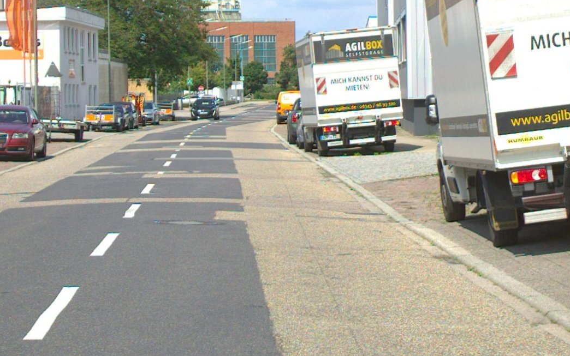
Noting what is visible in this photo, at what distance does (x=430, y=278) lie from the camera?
16338 millimetres

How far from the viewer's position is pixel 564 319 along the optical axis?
523 inches

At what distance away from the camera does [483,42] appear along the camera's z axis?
17.4 metres

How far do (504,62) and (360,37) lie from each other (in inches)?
1228

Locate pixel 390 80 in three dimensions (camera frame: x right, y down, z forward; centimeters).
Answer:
(273, -252, 4862)

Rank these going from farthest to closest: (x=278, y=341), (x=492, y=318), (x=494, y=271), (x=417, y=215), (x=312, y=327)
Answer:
(x=417, y=215), (x=494, y=271), (x=492, y=318), (x=312, y=327), (x=278, y=341)

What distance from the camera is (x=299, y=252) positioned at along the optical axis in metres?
18.5

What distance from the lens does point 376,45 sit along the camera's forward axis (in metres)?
48.6

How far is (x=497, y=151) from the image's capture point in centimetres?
1803

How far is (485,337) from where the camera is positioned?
12161 millimetres

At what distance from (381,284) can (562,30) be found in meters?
3.31

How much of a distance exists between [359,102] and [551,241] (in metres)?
29.6

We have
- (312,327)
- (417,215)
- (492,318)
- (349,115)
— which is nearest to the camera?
(312,327)

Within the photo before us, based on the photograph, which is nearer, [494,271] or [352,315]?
[352,315]

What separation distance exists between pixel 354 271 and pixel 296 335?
4755 mm

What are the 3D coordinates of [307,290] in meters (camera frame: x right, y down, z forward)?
(0.17, 0.89, 14.88)

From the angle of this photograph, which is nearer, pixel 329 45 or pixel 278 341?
pixel 278 341

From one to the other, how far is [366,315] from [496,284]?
283 centimetres

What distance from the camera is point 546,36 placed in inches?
682

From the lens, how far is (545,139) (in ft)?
56.8

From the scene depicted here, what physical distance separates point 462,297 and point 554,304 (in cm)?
91

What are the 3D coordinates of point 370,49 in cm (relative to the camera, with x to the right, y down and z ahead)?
(223, -331, 4864)
